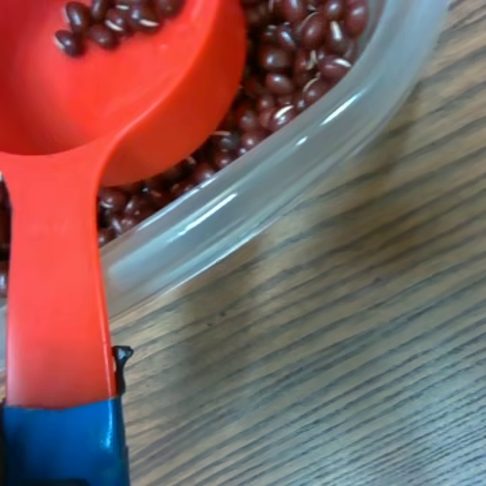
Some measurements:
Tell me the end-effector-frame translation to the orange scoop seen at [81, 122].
Left 0.055 m, up 0.053 m and forward 0.040 m.
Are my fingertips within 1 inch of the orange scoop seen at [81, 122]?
No.
